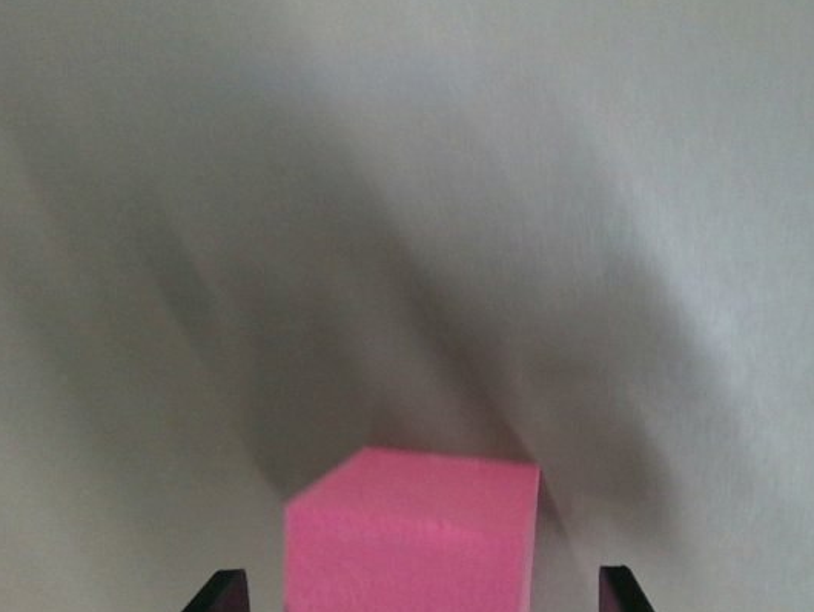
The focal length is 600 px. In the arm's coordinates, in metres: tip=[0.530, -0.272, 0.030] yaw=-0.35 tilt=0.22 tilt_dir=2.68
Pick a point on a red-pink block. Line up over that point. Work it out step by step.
Red-pink block: at (407, 592)
Going straight down, the gripper lands at: (425, 578)
Offset right in the picture ≈ 0.003 m
Offset up in the picture ≈ 0.009 m, after correcting for the viewing angle (in raw pixels, the point is below the landing spot)
Picture right, in the arm's axes = (cos(yaw), sin(yaw)) = (cos(-0.35), sin(-0.35)) = (0.939, -0.343)
Picture up, in the arm's axes = (-sin(yaw), cos(yaw)) = (0.343, 0.939)
Move = offset right × picture right + offset up × picture up = 0.003 × (0.939, -0.343) + 0.009 × (0.343, 0.939) = (0.006, 0.007) m
Goal = tip + move = (0.530, -0.272) + (0.006, 0.007) = (0.536, -0.265) m
Distance to move = √(0.006² + 0.007²) = 0.009 m
Already lined up (within 0.02 m)? 0.009 < 0.02, so yes
